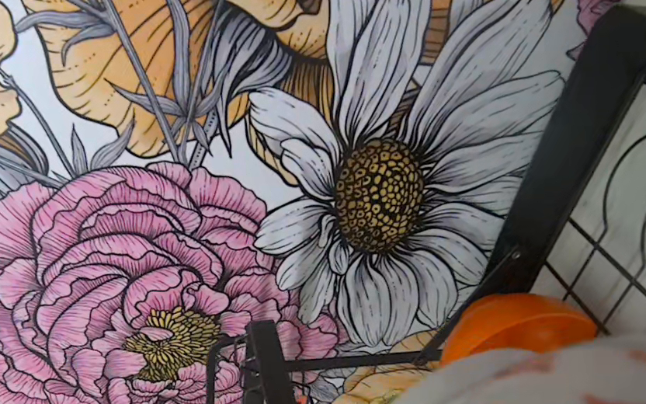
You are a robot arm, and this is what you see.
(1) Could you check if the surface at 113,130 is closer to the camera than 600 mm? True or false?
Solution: True.
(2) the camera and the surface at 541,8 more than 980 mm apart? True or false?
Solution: False.
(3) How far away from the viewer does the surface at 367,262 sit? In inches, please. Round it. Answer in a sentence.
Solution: Relative to the camera, the surface at 367,262 sits at a depth of 19 in.
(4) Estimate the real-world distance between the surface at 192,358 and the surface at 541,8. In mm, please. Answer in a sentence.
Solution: In the real scene, the surface at 192,358 and the surface at 541,8 are separated by 387 mm, point to point.
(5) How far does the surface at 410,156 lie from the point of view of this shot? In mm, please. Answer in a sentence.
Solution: The surface at 410,156 lies at roughly 433 mm from the camera.
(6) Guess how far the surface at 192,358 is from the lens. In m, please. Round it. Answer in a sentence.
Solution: The camera sees the surface at 192,358 at a depth of 0.48 m.
